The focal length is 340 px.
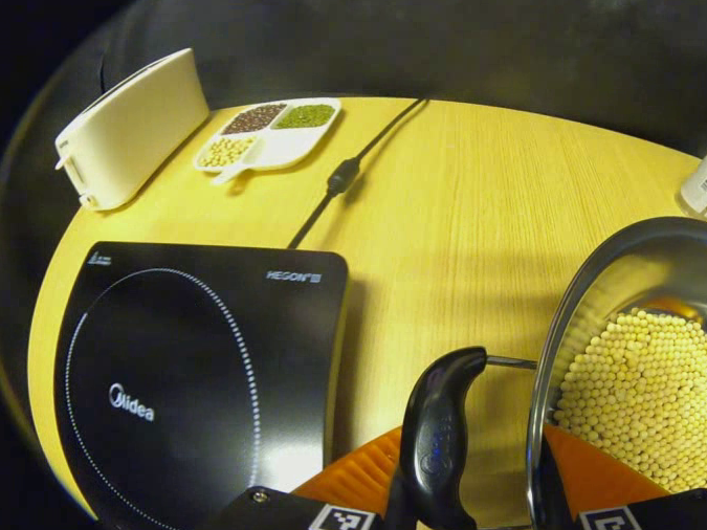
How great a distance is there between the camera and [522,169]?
28.9cm

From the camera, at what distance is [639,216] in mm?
233

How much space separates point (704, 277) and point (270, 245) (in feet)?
1.073

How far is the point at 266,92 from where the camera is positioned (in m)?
0.457

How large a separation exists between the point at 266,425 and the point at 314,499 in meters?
0.075

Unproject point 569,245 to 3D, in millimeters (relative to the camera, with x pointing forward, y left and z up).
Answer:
(229, -172, 21)

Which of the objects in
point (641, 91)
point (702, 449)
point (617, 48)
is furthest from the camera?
point (641, 91)

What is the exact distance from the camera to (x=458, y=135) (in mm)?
332

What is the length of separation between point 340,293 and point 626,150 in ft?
1.305

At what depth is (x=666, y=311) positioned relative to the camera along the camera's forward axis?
0.487 ft

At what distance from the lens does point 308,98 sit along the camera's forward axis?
405mm

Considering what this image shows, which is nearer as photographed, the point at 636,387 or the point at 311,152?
the point at 636,387

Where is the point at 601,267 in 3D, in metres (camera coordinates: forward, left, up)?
(0.123, -0.113, 0.000)

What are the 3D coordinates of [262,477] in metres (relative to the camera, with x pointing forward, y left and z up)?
(0.134, 0.059, -0.114)

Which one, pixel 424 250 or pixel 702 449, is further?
pixel 424 250

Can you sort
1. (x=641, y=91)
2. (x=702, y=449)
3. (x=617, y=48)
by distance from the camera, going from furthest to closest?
(x=641, y=91), (x=617, y=48), (x=702, y=449)

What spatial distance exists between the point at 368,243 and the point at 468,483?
0.204m

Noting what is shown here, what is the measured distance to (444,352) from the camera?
201 mm

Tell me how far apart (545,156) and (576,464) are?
33.4 centimetres

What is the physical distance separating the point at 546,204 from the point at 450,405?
0.239 metres

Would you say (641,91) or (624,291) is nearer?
(624,291)

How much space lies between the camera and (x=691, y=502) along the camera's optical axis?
0.093ft

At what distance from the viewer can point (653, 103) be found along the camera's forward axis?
0.819 feet
